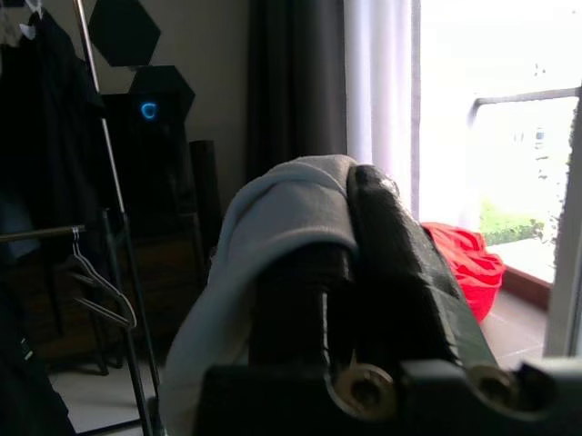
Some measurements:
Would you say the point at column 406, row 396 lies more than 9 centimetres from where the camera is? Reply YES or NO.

NO

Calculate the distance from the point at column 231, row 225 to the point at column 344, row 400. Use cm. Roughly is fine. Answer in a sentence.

The actual distance between the point at column 231, row 225 and the point at column 344, row 400 is close to 4 centimetres.

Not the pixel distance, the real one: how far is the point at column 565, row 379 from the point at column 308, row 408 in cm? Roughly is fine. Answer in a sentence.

Going straight from the point at column 565, row 379 to the point at column 308, row 408 covers 5 centimetres.

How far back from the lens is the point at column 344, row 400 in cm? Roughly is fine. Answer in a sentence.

The camera sees the point at column 344, row 400 at a depth of 7 centimetres.

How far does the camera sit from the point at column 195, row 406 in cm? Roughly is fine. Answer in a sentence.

The distance between the lens and the point at column 195, row 406 is 8 centimetres.

